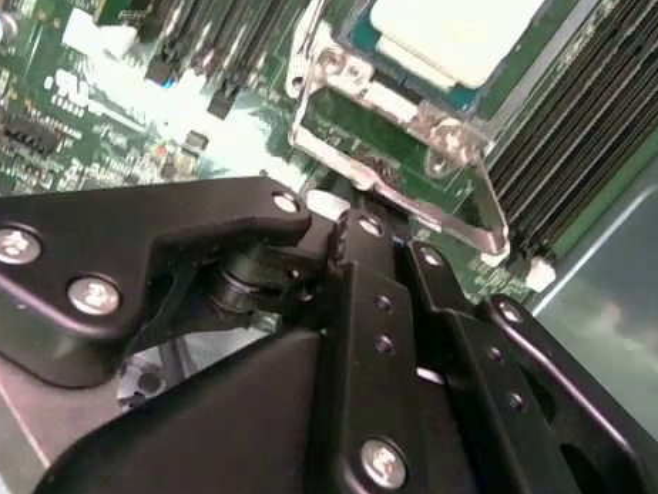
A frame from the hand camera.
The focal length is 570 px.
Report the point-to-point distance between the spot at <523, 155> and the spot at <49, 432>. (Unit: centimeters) Around 17.2 cm.
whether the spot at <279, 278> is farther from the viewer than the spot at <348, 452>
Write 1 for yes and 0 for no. 1
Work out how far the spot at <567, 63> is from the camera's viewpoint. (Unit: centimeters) 17.9 cm, roughly.
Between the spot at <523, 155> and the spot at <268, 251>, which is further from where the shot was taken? Farther: the spot at <523, 155>
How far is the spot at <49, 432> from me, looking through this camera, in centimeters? The depth is 6.2 cm.
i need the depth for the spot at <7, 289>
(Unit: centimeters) 6.3 cm, roughly.
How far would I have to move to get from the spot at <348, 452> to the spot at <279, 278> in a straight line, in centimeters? Looks like 5.8 cm.
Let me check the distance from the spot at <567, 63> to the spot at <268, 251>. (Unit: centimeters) Just about 12.7 cm.
